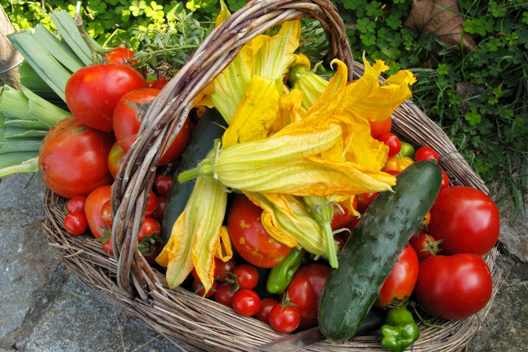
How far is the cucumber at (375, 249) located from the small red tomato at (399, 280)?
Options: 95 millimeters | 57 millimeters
57 millimeters
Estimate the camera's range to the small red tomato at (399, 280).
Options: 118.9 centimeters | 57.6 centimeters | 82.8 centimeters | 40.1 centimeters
57.6 centimeters
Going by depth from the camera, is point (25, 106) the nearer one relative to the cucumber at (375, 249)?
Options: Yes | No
No
